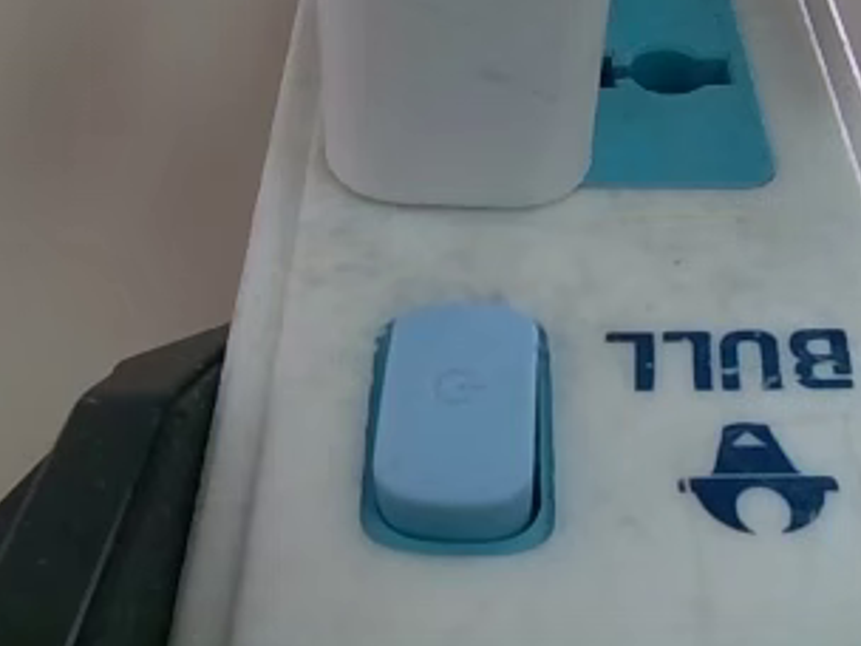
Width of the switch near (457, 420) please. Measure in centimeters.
I'd estimate 1.2 cm.
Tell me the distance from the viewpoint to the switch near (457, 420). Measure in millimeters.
It's roughly 79 mm from the lens.
